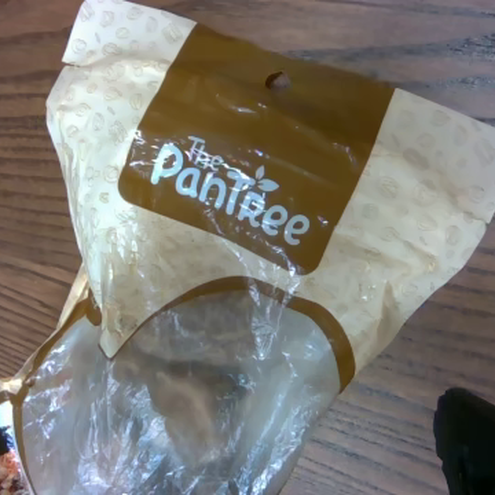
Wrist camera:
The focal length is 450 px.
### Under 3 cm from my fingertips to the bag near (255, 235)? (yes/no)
no

